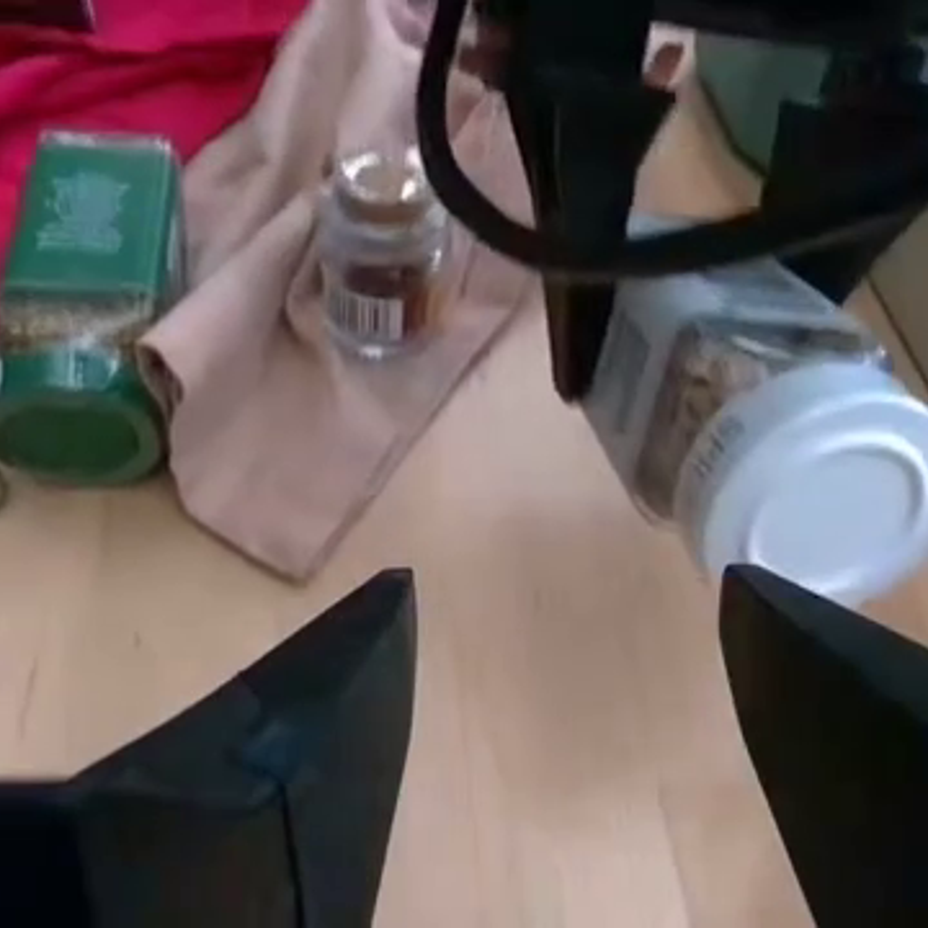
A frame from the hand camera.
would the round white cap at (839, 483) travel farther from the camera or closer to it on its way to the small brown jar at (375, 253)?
farther
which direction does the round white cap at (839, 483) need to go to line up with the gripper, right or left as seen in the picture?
left
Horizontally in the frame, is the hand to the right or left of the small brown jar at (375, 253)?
right
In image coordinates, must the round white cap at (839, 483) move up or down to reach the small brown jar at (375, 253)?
up
